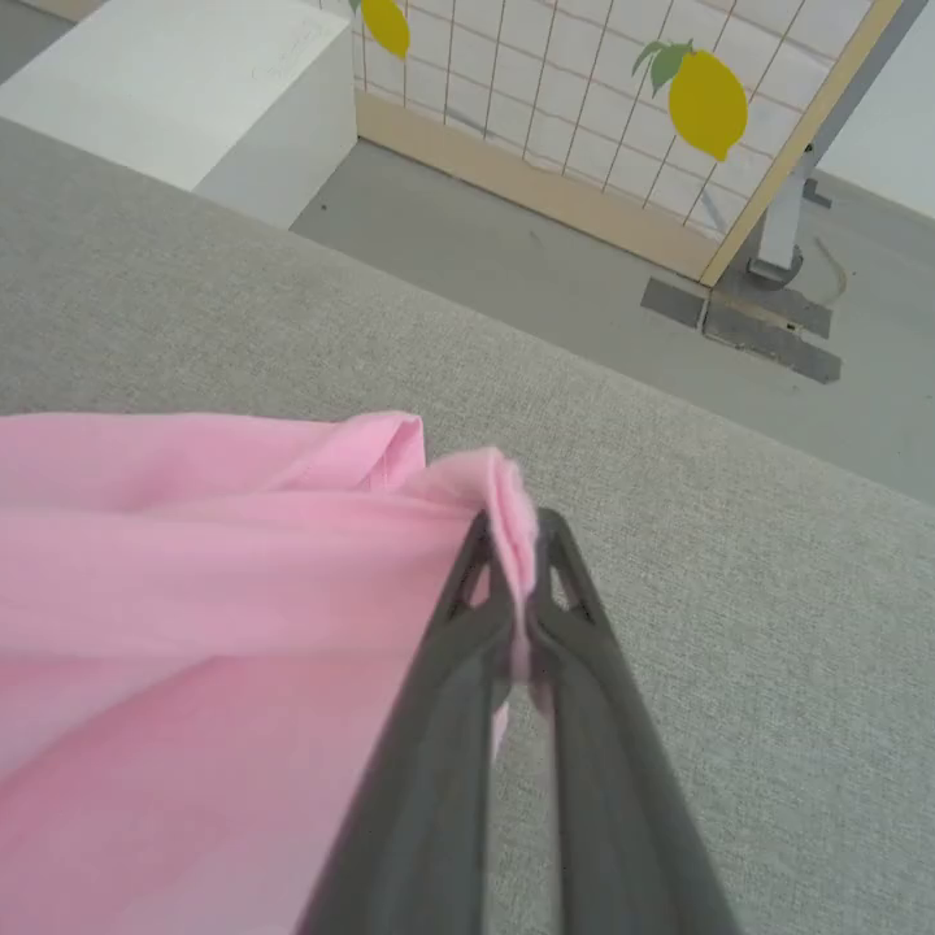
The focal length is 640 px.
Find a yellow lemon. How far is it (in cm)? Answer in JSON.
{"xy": [709, 99], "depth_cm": 59.7}
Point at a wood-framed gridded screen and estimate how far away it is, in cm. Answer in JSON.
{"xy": [575, 79], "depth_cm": 63.0}
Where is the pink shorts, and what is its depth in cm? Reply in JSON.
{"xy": [56, 623], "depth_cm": 15.6}
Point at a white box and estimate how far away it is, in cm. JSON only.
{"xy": [185, 79], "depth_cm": 59.8}
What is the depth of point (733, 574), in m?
0.236
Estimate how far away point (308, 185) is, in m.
0.736
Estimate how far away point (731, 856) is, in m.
0.189
